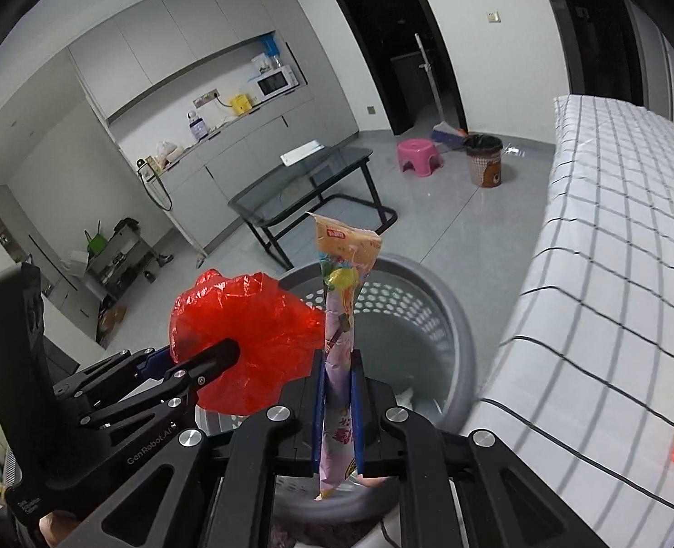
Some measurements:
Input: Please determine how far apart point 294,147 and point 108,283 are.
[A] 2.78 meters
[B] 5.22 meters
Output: A
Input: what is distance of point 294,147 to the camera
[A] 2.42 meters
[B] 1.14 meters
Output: A
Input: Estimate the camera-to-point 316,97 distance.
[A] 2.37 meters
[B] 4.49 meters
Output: A
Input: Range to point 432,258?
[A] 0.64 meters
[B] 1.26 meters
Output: B
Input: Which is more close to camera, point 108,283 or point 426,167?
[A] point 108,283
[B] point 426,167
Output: B
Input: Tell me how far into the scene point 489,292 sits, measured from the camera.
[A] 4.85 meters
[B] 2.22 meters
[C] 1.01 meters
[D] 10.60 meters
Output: C
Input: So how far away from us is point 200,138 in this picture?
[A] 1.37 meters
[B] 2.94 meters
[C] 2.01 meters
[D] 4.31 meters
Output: C
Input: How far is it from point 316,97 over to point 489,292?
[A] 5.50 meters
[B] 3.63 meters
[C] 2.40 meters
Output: C
